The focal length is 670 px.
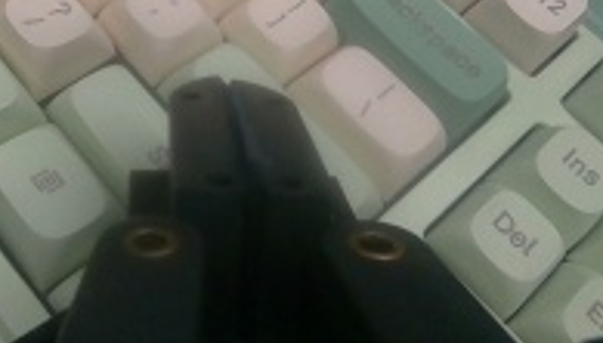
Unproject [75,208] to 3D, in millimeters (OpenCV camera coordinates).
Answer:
(-34, 6, 97)

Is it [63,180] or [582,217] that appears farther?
[582,217]

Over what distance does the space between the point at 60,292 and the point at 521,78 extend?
3.90 inches

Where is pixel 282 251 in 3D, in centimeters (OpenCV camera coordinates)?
(-0.2, 0.9, 7.7)

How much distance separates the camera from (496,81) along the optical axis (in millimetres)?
133

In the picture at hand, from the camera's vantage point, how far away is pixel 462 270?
0.121 metres

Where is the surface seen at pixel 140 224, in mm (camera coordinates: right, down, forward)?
(-17, 6, 72)

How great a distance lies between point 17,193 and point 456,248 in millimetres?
73

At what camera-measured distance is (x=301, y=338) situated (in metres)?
0.079

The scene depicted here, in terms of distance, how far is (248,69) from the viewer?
12.0 cm

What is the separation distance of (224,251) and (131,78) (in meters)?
0.044

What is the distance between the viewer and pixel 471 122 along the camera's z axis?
5.26 inches

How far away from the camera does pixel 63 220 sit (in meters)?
0.096

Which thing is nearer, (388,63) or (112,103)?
(112,103)

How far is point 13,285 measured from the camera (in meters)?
0.096

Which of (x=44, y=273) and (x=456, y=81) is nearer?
(x=44, y=273)

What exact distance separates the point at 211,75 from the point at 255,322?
0.049 m

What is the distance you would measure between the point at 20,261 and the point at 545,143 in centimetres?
9.3

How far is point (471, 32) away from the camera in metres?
0.136

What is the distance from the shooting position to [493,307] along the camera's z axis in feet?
0.400
